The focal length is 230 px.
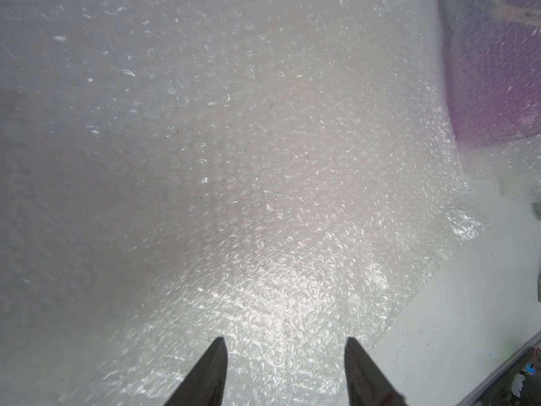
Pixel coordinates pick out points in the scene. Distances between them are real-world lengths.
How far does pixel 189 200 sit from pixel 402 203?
0.228m

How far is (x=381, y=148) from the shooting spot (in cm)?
24.2

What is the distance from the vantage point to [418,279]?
274mm

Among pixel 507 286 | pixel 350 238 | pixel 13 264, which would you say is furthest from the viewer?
pixel 507 286

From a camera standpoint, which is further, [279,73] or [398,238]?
[398,238]

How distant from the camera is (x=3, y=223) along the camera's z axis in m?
0.106

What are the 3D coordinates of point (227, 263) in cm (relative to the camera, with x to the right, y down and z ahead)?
(-3.1, 4.1, 16.1)

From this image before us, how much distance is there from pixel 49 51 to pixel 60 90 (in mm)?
19

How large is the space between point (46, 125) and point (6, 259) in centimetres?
6.6

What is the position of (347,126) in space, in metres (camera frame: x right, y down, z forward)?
(0.073, -0.068, 0.219)

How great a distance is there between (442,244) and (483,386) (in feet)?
0.731

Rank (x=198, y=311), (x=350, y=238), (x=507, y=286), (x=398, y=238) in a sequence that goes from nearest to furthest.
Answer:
(x=198, y=311) → (x=350, y=238) → (x=398, y=238) → (x=507, y=286)

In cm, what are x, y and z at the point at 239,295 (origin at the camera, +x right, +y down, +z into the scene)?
(-2.3, 6.4, 16.5)

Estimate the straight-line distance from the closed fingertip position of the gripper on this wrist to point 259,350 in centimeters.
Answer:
9.6

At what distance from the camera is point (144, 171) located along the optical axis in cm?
13.6

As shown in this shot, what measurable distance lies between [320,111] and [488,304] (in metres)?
0.397

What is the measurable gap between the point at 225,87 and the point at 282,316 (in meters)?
0.169

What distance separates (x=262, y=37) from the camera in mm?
176

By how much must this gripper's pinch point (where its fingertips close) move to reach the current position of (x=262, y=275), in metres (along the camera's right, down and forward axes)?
(-0.003, 0.000, 0.080)

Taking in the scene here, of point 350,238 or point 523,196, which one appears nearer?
point 350,238

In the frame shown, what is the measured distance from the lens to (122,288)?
13.0 centimetres

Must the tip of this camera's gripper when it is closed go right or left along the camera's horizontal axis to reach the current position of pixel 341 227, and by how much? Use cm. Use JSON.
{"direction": "right", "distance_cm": 6.8}

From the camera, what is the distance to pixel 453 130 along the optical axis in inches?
12.06

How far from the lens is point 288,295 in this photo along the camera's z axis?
185 millimetres

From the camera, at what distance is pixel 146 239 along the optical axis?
136 mm

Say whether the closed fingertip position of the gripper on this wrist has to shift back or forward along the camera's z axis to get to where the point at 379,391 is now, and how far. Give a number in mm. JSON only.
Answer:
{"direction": "back", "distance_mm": 31}

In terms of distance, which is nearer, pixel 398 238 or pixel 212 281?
pixel 212 281
